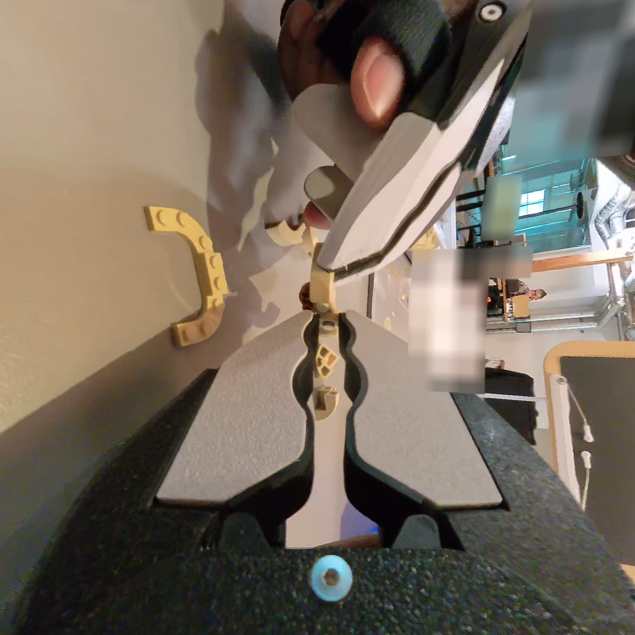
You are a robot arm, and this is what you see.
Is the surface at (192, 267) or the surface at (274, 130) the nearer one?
The surface at (192, 267)
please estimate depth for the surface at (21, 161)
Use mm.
93mm
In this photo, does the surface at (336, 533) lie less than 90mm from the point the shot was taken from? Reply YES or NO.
NO
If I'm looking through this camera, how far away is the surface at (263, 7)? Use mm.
193mm
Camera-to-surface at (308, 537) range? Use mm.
183mm
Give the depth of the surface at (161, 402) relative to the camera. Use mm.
118mm
